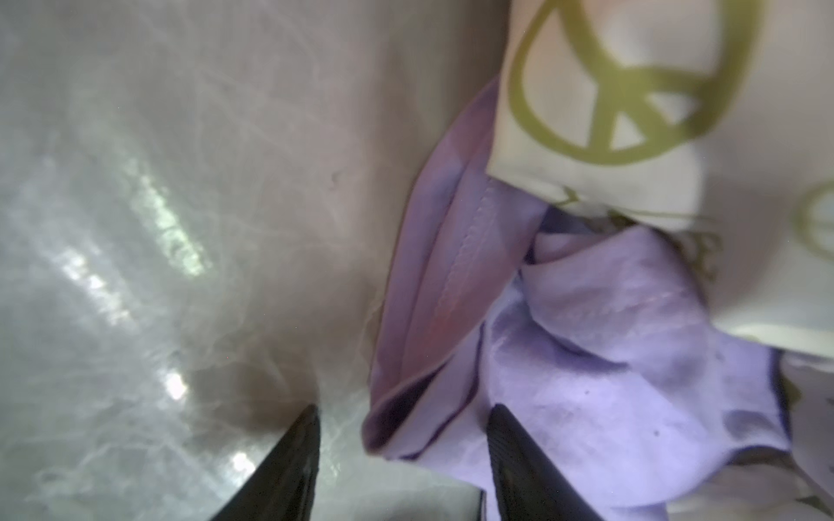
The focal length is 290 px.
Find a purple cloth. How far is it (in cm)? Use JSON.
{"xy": [635, 386], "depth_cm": 9.5}
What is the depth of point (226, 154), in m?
0.074
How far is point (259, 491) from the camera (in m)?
0.060
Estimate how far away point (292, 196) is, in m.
0.082
